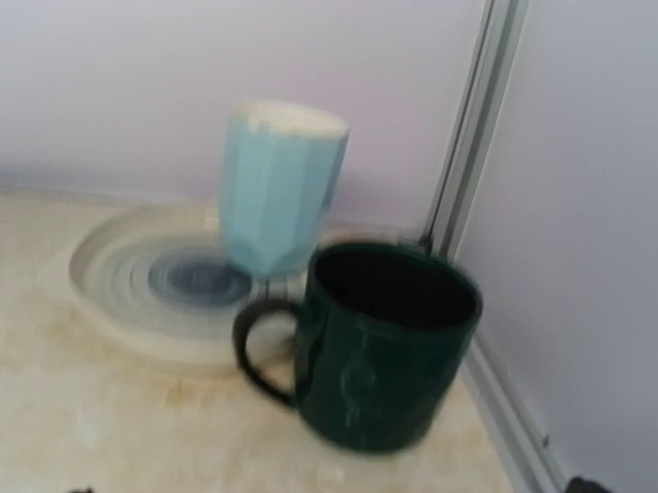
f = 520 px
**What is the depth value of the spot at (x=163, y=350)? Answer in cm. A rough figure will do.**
28 cm

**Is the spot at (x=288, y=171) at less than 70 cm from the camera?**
yes

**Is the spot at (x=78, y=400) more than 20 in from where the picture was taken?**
no

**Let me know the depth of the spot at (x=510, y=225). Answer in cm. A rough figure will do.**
44 cm

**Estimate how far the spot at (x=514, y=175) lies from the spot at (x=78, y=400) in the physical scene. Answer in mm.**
378 mm

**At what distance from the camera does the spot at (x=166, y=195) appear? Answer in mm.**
512 mm

